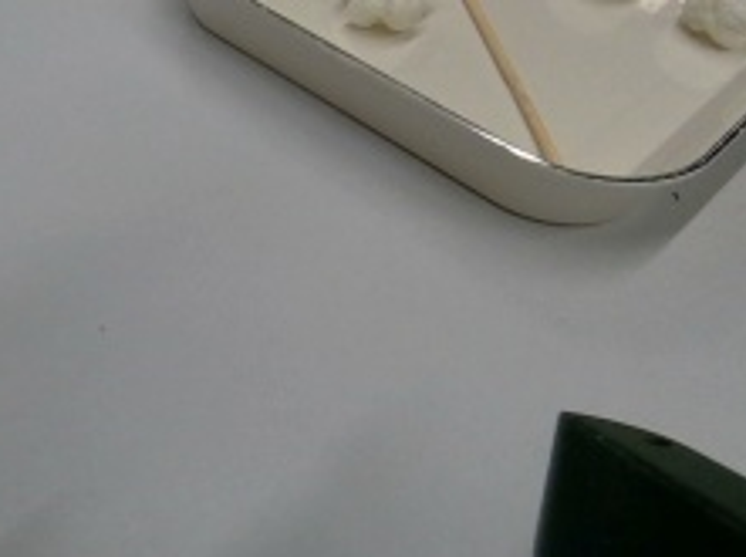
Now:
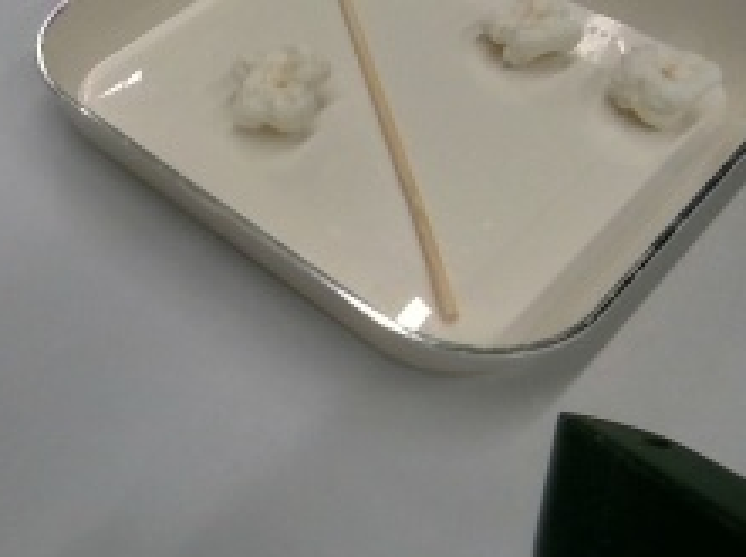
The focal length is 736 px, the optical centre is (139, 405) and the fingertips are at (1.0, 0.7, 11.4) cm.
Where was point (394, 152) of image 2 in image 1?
[495, 50]
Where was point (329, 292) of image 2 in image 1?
[460, 131]
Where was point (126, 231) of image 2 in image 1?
[251, 102]
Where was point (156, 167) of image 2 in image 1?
[291, 30]
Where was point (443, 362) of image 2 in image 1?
[560, 199]
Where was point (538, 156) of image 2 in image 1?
[622, 64]
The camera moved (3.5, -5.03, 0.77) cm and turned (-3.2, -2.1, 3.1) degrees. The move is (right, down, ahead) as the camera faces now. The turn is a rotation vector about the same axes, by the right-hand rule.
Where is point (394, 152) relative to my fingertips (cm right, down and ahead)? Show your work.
Match in image 1: (495, 50)
Lens distortion: small
Corrected for the turn = (495, 50) rotated by (3.2, 2.1, -3.1) degrees = (518, -30)
Parallax in y = -30 - 152 = -182 px
Pixels from centre = -30 - 405 = -435 px
Depth = (focal length × move down - pixels from centre × move ahead) / parallax = (736 × (-5.03) - (-435) × 0.77) / (-182) = (-3702.08 - (-334.95)) / (-182) = -3367.13 / (-182) = 18.5 cm
Right of the camera = (x - centre x) × depth / focal length = (394 - 139) × 18.5 / 736 = 6.4 cm
Down from the camera = (y - centre y) × depth / focal length = (152 - 405) × 18.5 / 736 = -6.4 cm
From the fingertips = (right, down, depth) - fingertips = (6.4, -6.4, 18.5) - (1.0, 0.7, 11.4) = (5.4, -7.1, 7.1) cm
Is that point where the fingertips would close? no
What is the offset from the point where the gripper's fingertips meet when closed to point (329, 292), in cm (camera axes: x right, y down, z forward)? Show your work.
Match in image 1: (460, 131)
Lens distortion: small
Corrected for the turn = (460, 131) rotated by (3.2, 2.1, -3.1) degrees = (484, 59)
Parallax in y = 59 - 292 = -233 px
Pixels from centre = 59 - 405 = -346 px
Depth = (focal length × move down - pixels from centre × move ahead) / parallax = (736 × (-5.03) - (-346) × 0.77) / (-233) = (-3702.08 - (-266.42)) / (-233) = -3435.66 / (-233) = 14.7 cm
Right of the camera = (x - centre x) × depth / focal length = (329 - 139) × 14.7 / 736 = 3.8 cm
Down from the camera = (y - centre y) × depth / focal length = (292 - 405) × 14.7 / 736 = -2.3 cm
From the fingertips = (right, down, depth) - fingertips = (3.8, -2.3, 14.7) - (1.0, 0.7, 11.4) = (2.8, -3.0, 3.3) cm
Is that point where the fingertips would close? no
